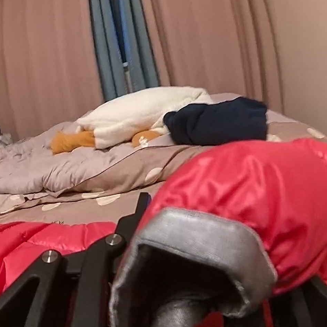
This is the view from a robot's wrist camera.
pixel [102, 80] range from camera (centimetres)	123.5
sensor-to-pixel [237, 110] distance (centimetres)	59.8
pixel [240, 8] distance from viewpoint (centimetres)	105.3
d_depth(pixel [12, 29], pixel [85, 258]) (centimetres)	96.0
